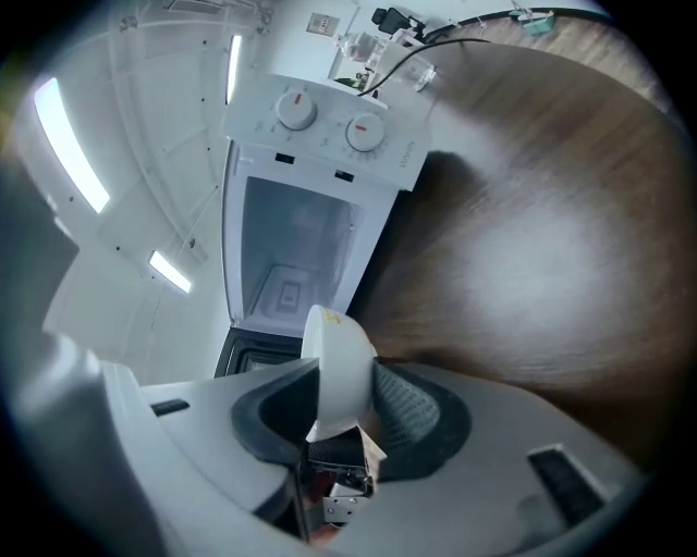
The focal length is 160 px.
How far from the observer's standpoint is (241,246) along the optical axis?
0.720 ft

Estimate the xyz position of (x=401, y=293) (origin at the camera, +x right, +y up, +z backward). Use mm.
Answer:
(66, -22, -206)

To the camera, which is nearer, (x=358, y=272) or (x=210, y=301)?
(x=358, y=272)

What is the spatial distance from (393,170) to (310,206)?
32.7cm

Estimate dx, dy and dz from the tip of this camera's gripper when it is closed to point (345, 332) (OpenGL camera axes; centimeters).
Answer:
(0.4, 1.5, -0.1)

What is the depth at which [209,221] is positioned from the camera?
9.856 ft

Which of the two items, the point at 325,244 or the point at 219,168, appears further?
the point at 219,168

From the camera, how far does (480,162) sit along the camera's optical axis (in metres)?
0.112

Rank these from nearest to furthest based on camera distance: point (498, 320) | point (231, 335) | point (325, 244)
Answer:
point (498, 320), point (231, 335), point (325, 244)

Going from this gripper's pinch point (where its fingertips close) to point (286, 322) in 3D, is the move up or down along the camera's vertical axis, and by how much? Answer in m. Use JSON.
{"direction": "down", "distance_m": 0.050}

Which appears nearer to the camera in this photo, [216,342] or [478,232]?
[478,232]

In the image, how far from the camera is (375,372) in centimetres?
10.1

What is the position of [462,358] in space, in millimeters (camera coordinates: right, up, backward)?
(90, -66, -108)

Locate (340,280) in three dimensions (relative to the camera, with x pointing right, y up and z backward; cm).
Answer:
(-1.8, -0.7, -30.3)

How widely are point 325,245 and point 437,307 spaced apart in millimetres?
431

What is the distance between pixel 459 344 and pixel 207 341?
431.5 centimetres

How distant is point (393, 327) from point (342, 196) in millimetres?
187

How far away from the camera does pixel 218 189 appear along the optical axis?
2.969m

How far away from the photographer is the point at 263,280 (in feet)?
1.363

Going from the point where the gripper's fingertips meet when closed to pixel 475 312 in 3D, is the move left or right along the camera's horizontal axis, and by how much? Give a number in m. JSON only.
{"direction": "right", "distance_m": 0.104}

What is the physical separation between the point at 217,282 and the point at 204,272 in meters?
0.404

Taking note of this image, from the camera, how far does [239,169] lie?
16.2cm

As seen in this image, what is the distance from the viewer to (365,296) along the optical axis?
304mm

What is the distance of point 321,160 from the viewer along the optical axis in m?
0.170

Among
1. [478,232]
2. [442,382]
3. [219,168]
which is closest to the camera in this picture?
[442,382]

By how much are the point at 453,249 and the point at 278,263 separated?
0.498 metres

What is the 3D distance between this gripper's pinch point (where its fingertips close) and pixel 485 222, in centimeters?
15.4
